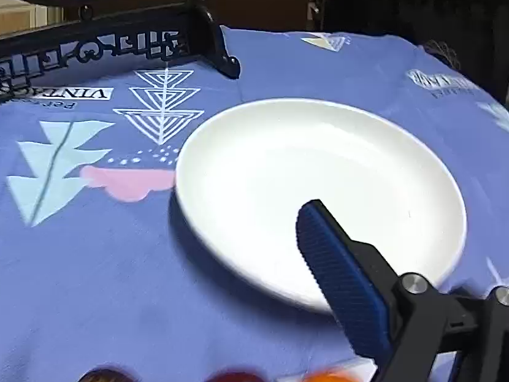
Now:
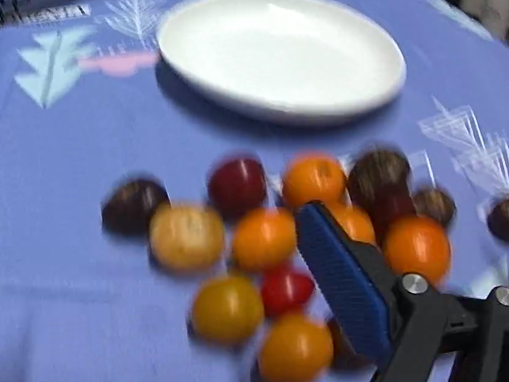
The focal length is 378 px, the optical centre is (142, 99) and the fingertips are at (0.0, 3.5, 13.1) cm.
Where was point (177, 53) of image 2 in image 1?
[194, 189]
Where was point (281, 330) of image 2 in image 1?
out of view
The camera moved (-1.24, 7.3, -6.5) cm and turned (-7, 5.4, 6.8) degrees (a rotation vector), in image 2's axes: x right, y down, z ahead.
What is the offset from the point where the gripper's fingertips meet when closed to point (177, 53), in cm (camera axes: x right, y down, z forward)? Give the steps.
Same point in image 1: (194, 189)
Lens distortion: small
Without the rotation = (194, 189) rotated by (7, -5.4, -6.8) degrees = (165, 136)
Shift in y = 136 - 53 = 83 px
Pixels from centre = 136 - 99 = 37 px
Depth = (focal length * move down - pixels from centre * move ahead) / shift = (378 * 7.3 - 37 * (-6.5)) / 83 = (2759.4 - (-240.5)) / 83 = 2999.9 / 83 = 36.1 cm
Right of the camera = (x - centre x) * depth / focal length = (177 - 142) * 36.1 / 378 = 3.3 cm
Down from the camera = (y - centre y) * depth / focal length = (53 - 99) * 36.1 / 378 = -4.4 cm
Offset = (right, down, depth) - fingertips = (3.3, -4.4, 36.1) - (0.0, 3.5, 13.1) = (3.3, -7.9, 23.0) cm
Between the fingers? no
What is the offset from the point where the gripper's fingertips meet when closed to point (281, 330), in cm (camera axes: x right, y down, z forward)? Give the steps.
Same point in image 1: out of view, so can't triangulate
Estimated depth ~ 13.8 cm
Right of the camera ~ 6.2 cm
Down from the camera ~ 10.3 cm
Offset = (right, down, depth) - fingertips = (6.2, 10.3, 13.8) - (0.0, 3.5, 13.1) = (6.2, 6.8, 0.7) cm
Between the fingers? no
